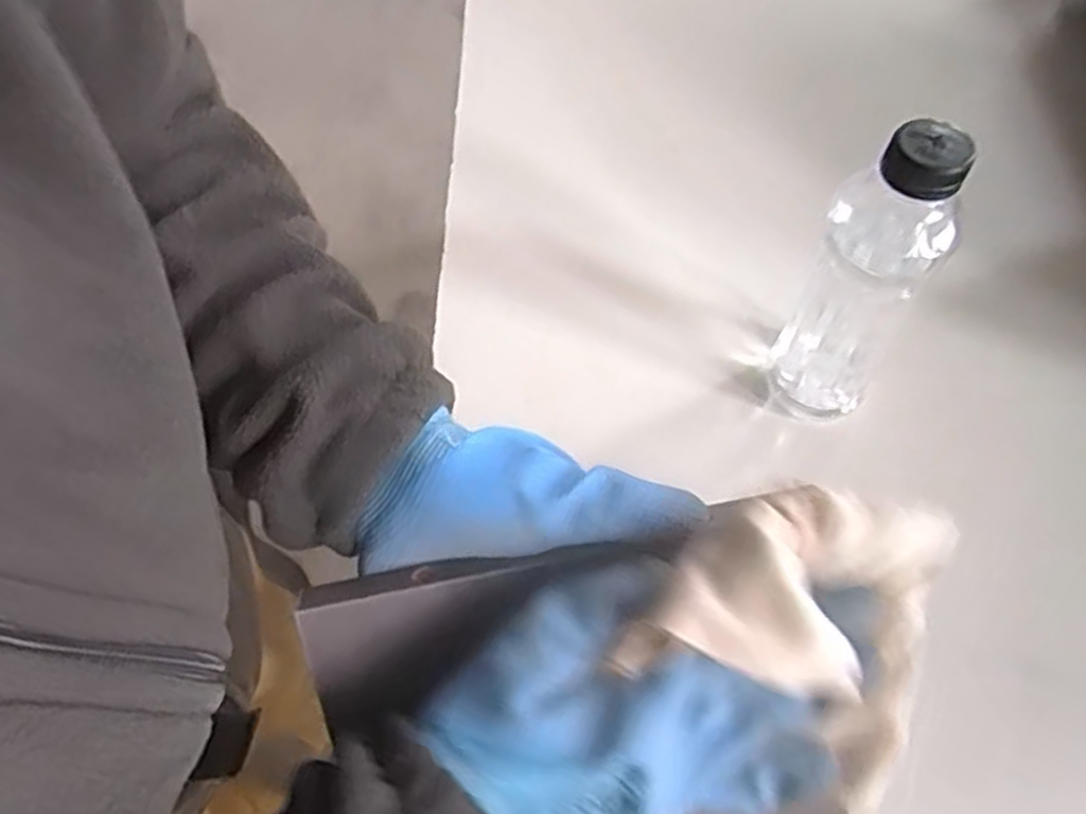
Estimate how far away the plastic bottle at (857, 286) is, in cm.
50.1
